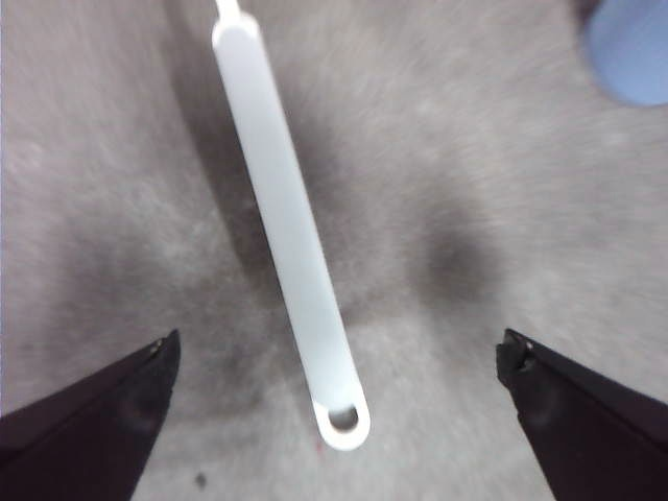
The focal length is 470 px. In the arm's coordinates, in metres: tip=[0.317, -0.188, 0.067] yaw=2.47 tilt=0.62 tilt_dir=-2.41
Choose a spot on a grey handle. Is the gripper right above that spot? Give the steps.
Grey handle: pixel (285, 215)
Going straight down, the gripper lands at: (328, 353)
Offset right in the picture ≈ -0.017 m
Offset up in the picture ≈ 0.052 m
Picture right, in the arm's axes = (cos(yaw), sin(yaw)) = (cos(2.47), sin(2.47)) = (-0.783, 0.622)
Picture up, in the arm's axes = (-sin(yaw), cos(yaw)) = (-0.622, -0.783)
Move = offset right × picture right + offset up × picture up = -0.017 × (-0.783, 0.622) + 0.052 × (-0.622, -0.783) = (-0.019, -0.051) m
Target = tip + move = (0.317, -0.188) + (-0.019, -0.051) = (0.298, -0.239) m
Distance to move = √((-0.019)² + (-0.051)²) = 0.054 m
Lined up (within 0.02 m)? 0.054 ≥ 0.02, so no
